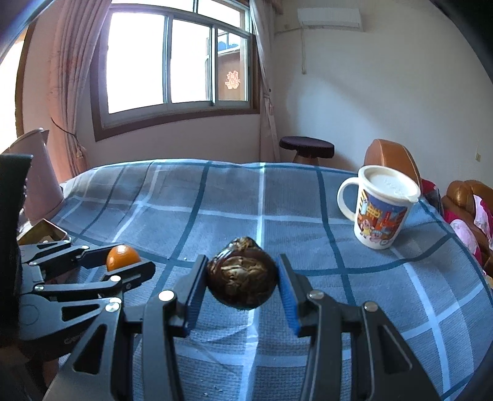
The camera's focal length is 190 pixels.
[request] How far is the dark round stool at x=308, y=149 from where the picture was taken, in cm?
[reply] Around 174.1 centimetres
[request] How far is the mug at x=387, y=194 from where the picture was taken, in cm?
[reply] Around 17.0 centimetres
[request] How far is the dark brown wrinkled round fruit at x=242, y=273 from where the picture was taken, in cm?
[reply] Around 9.7 centimetres
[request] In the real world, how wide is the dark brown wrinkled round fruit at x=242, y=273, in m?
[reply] Around 0.040 metres
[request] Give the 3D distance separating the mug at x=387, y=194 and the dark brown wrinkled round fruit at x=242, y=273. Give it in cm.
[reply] Around 19.2 centimetres
